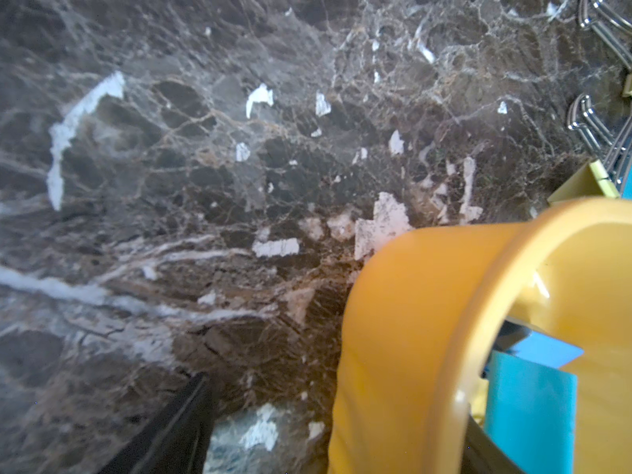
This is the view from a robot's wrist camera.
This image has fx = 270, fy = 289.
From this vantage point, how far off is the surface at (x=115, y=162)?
0.080 m
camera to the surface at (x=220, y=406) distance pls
0.096 m
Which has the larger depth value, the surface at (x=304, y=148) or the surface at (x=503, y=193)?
The surface at (x=503, y=193)
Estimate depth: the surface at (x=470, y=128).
0.130 m
